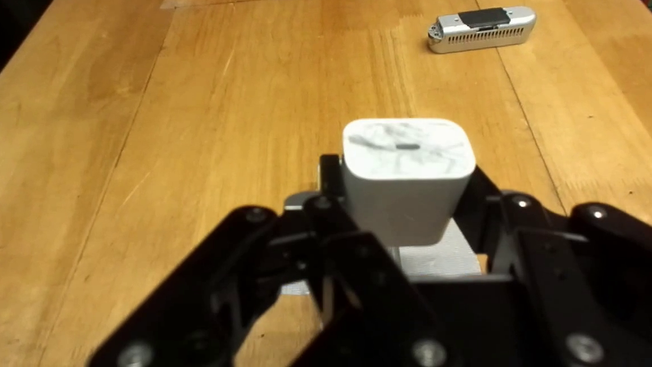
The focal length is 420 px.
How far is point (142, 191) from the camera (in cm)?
29.5
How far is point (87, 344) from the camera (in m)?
0.232
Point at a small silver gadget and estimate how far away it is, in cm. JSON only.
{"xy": [489, 28], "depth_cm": 34.5}
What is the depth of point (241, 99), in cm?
34.7
